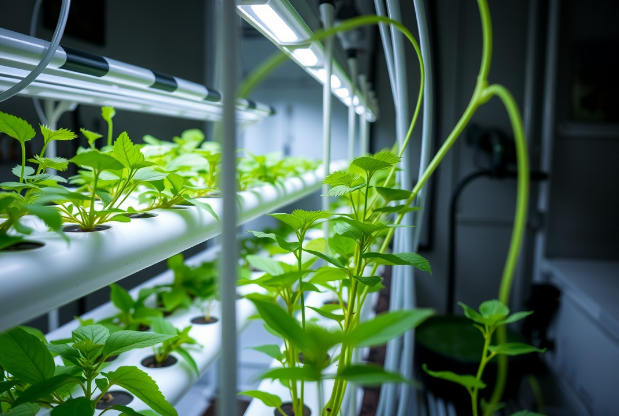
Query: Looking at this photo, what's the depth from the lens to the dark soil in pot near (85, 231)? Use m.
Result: 0.52 m
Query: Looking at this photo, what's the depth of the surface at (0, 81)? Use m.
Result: 0.64 m
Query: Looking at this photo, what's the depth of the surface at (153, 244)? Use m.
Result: 0.50 m
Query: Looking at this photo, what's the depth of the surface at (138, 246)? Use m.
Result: 0.48 m
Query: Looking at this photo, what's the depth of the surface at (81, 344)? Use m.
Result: 0.52 m
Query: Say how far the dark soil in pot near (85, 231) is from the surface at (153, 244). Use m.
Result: 0.08 m
